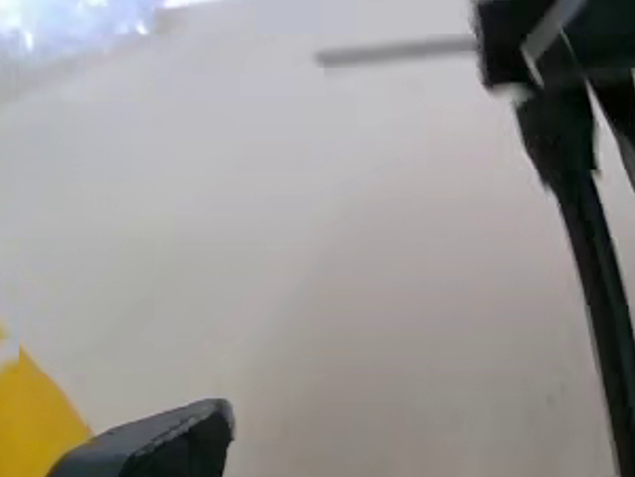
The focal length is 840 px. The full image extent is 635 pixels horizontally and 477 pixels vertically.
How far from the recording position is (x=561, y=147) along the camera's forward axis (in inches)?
5.14

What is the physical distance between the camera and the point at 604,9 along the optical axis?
119 mm

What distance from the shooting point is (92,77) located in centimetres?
59.0

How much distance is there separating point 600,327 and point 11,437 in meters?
0.110

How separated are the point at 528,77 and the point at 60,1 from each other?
22.75 inches

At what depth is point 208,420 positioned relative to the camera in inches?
3.75

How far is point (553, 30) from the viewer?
0.124 m

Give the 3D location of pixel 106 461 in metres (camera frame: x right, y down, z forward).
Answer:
(-0.019, 0.020, 0.075)

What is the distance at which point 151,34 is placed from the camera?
627 millimetres

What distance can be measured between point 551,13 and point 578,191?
2.7 cm

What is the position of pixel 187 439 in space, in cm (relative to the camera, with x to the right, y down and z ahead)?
(-1.3, 2.1, 8.6)

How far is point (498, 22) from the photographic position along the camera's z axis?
0.440 feet

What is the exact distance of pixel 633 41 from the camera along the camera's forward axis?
0.391ft
